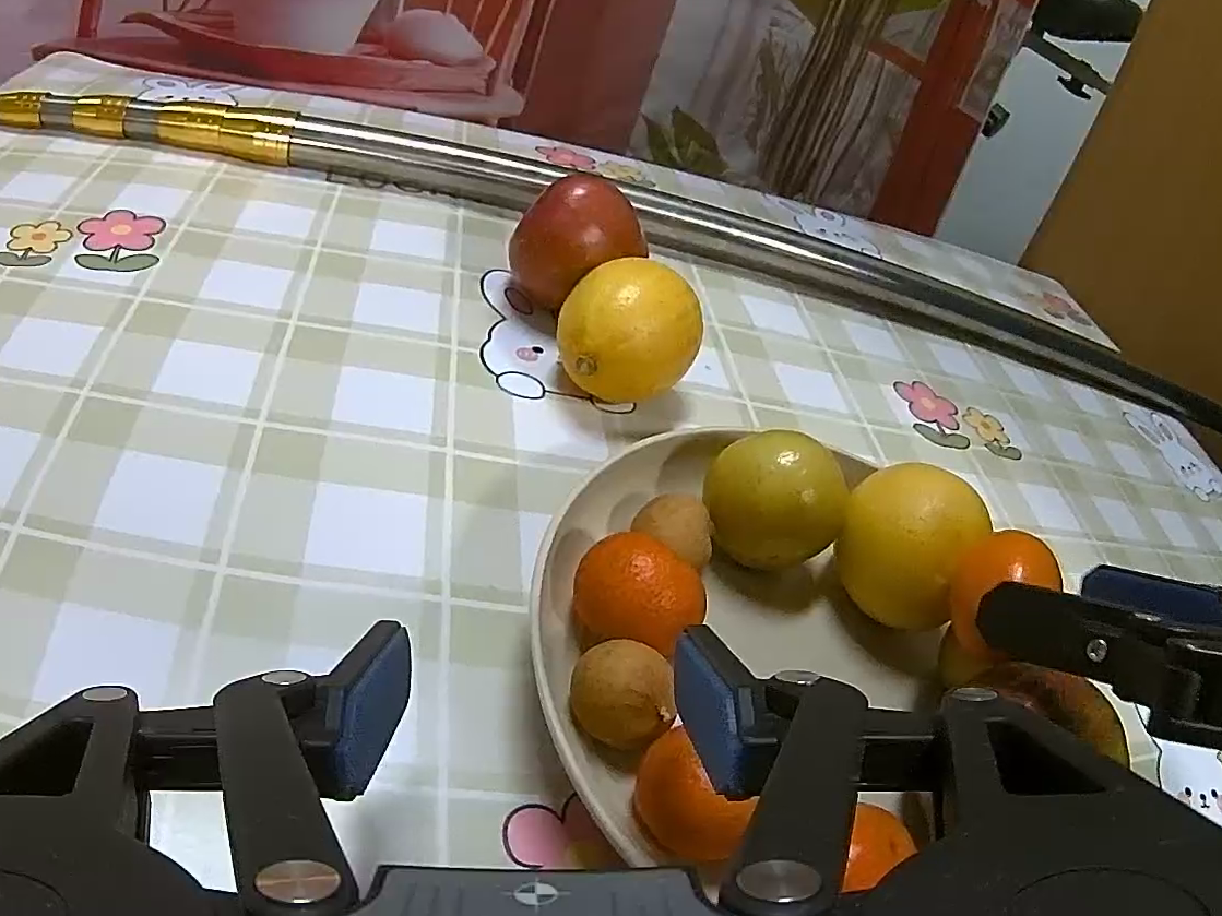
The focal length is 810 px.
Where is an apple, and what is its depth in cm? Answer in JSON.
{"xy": [580, 225], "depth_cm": 32.0}
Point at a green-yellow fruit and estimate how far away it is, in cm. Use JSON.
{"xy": [773, 491], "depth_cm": 23.3}
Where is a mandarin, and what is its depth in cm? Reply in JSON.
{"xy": [635, 590], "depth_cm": 20.0}
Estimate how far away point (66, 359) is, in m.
0.252
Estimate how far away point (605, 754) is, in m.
0.189
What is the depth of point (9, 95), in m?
0.360
